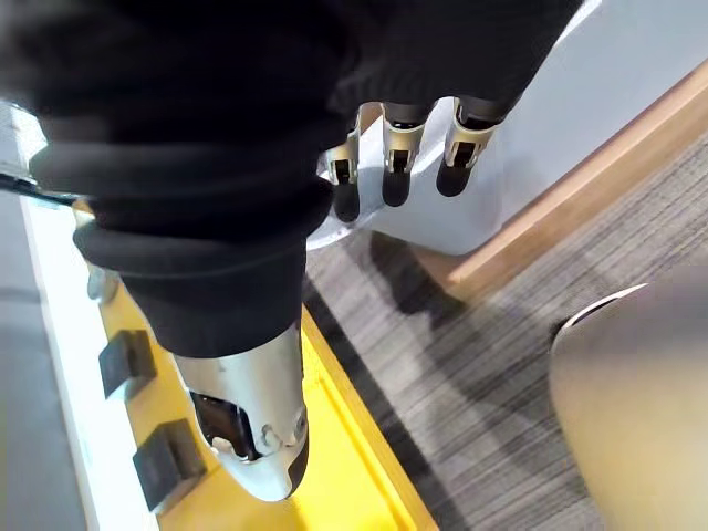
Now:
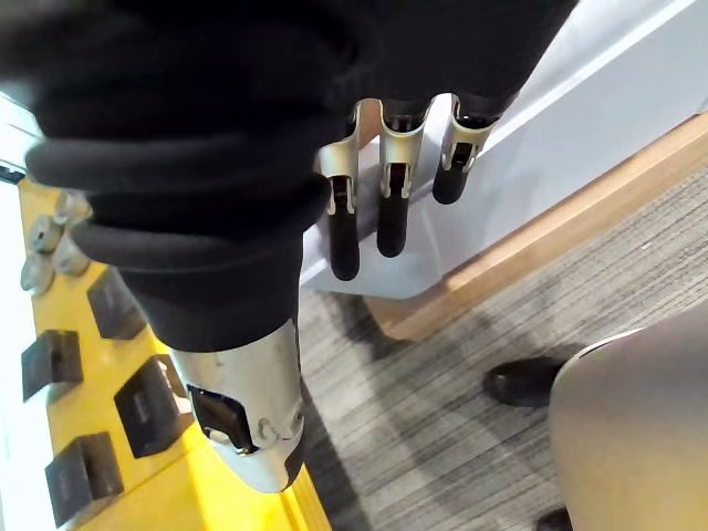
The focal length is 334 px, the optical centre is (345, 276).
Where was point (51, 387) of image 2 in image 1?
[129, 382]
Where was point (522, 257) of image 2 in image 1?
[583, 198]
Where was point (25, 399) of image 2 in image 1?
[107, 396]
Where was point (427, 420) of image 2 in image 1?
[494, 383]
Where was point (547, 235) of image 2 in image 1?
[609, 169]
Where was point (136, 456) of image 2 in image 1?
hidden
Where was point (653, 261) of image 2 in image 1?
out of view
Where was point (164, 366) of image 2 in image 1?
hidden
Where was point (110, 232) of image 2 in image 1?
on the gripper
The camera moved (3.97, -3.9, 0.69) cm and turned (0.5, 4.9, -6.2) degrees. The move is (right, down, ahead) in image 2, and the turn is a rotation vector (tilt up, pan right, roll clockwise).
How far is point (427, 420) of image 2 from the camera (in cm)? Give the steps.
In image 1: (494, 383)
Lens distortion: small
With the camera's turn undone = (494, 383) rotated by (-0.5, -4.9, 6.2) degrees = (449, 396)
Parallax in y = 396 - 420 = -24 px
Pixels from centre = 396 - 276 = 120 px
Depth = (focal length × move down - pixels from centre × move ahead) / parallax = (334 × (-3.9) - 120 × 0.69) / (-24) = (-1302.6 - 82.8) / (-24) = -1385.4 / (-24) = 57.7 cm
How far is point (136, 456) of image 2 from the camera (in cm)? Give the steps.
In image 1: hidden, so can't triangulate
Depth by eye ≈ 47.9 cm
